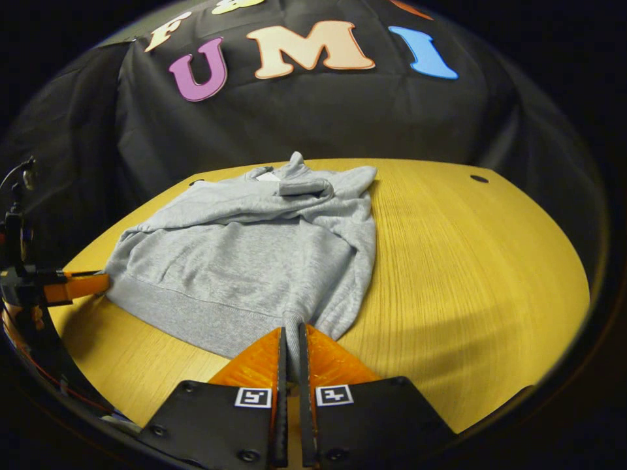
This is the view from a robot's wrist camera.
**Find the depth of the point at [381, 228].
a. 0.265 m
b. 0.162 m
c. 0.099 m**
a.

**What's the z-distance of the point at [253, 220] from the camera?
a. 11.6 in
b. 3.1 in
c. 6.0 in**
a.

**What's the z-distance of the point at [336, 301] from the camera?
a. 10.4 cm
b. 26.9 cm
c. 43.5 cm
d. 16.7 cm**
d.

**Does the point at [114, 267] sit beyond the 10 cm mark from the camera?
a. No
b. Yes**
b.

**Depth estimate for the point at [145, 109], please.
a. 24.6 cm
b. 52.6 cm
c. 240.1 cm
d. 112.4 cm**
b.

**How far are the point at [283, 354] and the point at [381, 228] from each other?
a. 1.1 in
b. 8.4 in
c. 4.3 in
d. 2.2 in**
b.

